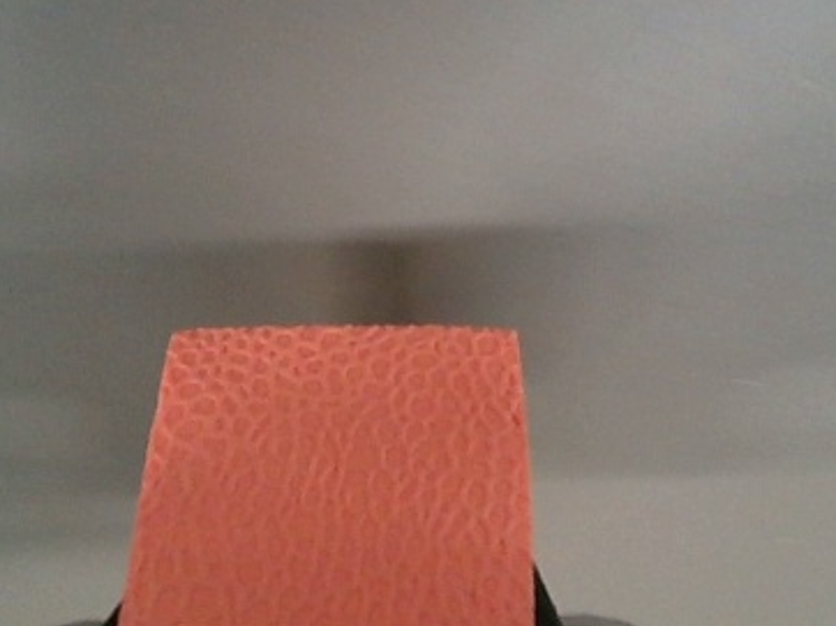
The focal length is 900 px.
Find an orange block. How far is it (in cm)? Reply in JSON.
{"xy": [324, 624], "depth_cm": 12.1}
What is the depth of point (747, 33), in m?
0.164
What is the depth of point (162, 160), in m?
0.183
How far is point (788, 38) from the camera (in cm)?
16.4
